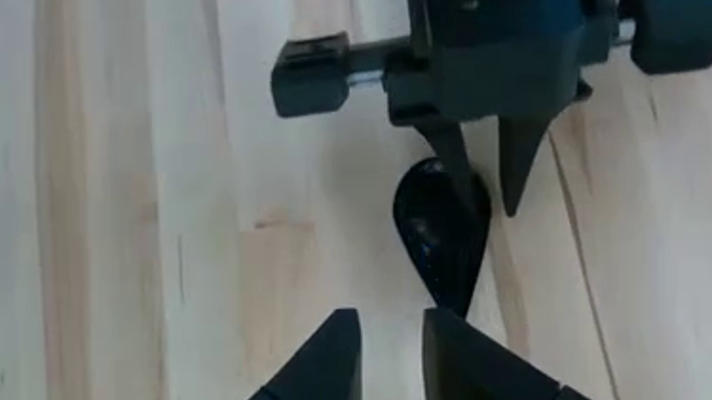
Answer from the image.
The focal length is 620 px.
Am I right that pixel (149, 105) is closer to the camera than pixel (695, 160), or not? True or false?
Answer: false
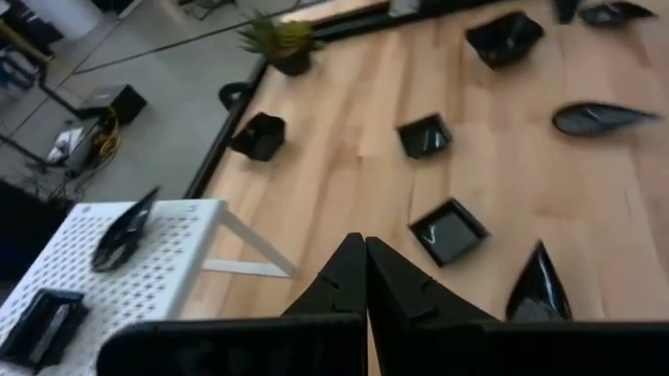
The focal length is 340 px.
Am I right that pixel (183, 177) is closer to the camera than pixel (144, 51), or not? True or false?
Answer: true
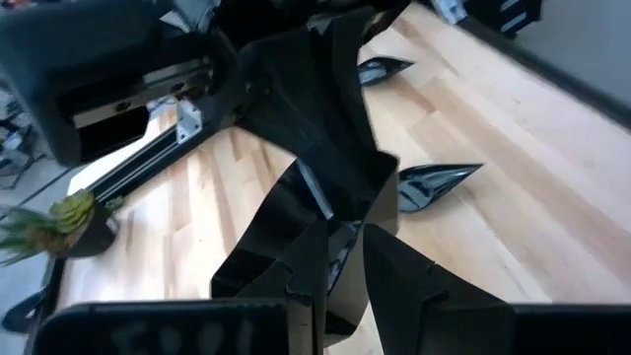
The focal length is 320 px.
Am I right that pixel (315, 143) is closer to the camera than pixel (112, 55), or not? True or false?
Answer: false
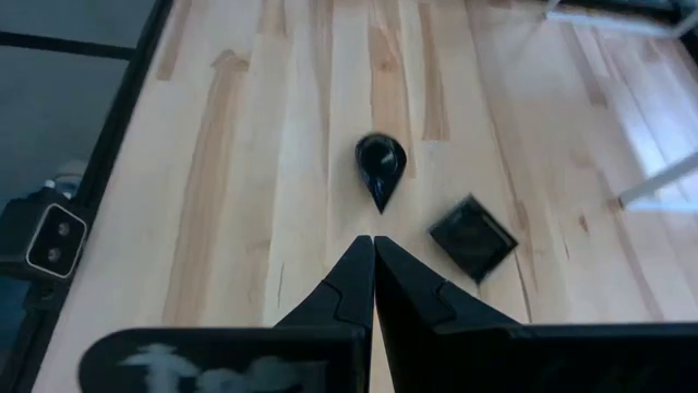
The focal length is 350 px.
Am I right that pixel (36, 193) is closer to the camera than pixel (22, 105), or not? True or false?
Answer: true
